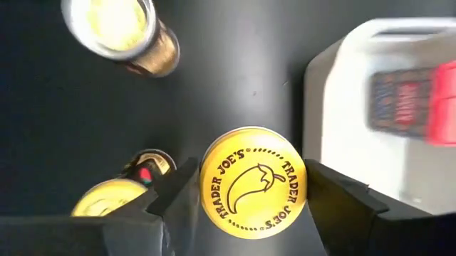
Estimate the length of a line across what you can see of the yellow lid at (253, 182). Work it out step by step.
Actual size ~ 5.0 cm
Edges: (253, 127), (253, 238)
Apparent size = 238 - 127 = 111 px
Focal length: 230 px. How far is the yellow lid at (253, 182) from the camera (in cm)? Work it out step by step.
Distance = focal length * actual size / apparent size = 230 * 5.0 / 111 = 10.4 cm
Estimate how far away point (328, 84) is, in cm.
19.4
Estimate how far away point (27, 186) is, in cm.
24.0
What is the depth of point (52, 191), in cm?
24.3
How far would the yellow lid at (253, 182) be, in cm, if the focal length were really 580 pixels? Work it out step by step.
Distance = focal length * actual size / apparent size = 580 * 5.0 / 111 = 26.1 cm
